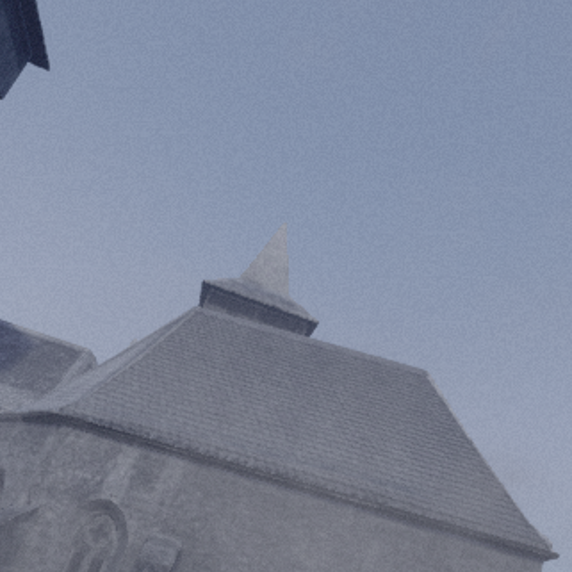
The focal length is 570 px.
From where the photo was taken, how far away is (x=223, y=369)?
14.0 m

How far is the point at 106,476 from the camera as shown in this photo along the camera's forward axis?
35.8ft

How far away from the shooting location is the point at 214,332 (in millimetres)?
15387

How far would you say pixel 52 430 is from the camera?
37.7 feet

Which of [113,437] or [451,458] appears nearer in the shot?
[113,437]

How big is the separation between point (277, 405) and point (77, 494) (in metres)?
4.57

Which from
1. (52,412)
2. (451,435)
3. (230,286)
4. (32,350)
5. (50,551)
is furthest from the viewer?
(230,286)

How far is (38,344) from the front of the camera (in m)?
20.3

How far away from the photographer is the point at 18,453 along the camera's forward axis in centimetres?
1165

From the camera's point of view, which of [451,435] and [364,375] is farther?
[364,375]

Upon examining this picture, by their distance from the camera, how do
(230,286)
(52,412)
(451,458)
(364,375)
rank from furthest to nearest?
1. (230,286)
2. (364,375)
3. (451,458)
4. (52,412)

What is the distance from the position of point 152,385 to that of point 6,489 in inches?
137

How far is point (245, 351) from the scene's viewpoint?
48.6 feet

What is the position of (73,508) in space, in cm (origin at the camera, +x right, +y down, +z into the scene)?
(-398, 428, 1060)

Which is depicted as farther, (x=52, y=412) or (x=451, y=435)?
(x=451, y=435)

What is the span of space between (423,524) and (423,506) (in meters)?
0.35

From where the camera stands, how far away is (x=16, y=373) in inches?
726

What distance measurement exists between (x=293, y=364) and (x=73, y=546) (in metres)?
6.59

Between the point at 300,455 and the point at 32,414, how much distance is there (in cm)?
551

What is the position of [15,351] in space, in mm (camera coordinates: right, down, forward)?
(-8802, 2381, 19470)

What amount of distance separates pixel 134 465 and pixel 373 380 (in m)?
6.48

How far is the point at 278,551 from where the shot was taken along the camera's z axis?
33.4 ft

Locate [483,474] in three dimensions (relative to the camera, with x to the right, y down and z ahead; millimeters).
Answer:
(4454, 4275, 11927)
